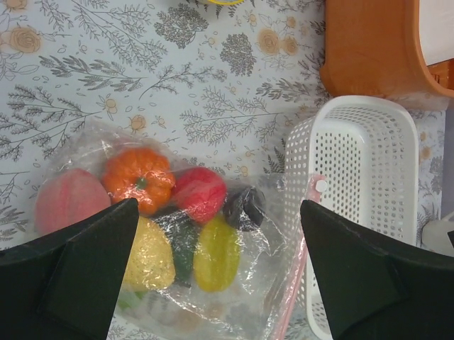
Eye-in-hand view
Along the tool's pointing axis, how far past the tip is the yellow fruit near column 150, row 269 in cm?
Approximately 1.5 cm.

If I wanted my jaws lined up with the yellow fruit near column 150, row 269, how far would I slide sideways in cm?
Probably 6.5 cm to the left.

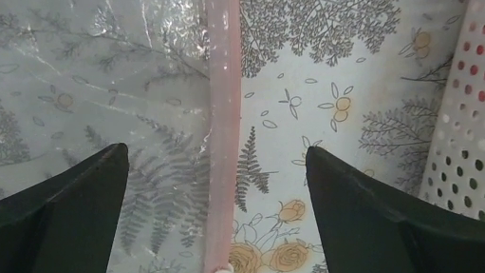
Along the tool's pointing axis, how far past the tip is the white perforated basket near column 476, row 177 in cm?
Approximately 1.5 cm.

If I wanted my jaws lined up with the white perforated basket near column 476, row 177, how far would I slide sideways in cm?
Probably 13.6 cm to the right.

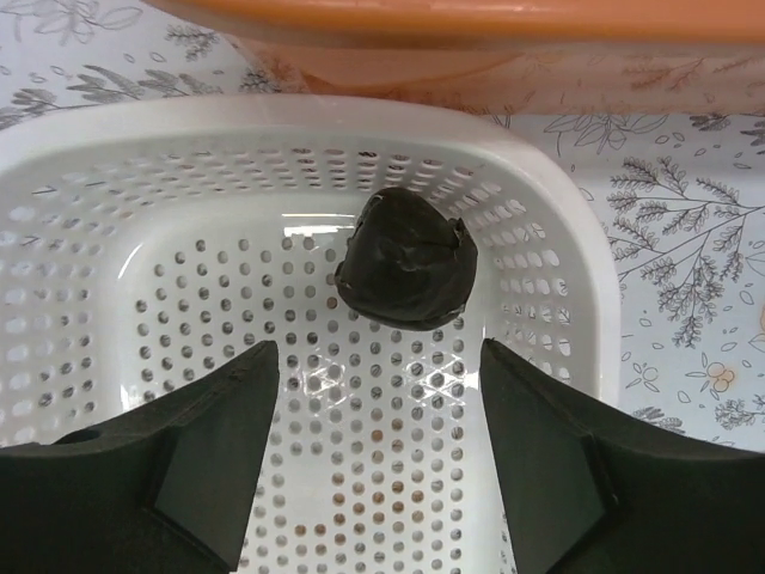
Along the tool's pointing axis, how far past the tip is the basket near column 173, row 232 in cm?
Approximately 8.7 cm.

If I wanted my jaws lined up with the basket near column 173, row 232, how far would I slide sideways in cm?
Probably 10.1 cm to the left.

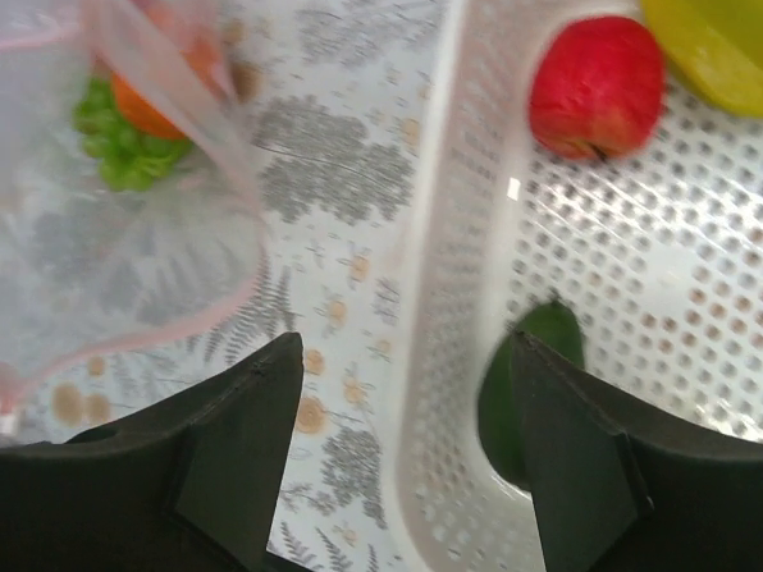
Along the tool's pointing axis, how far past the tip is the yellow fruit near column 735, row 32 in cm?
Approximately 14.2 cm.

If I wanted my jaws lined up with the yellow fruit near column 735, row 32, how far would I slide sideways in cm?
Probably 14.3 cm to the right.

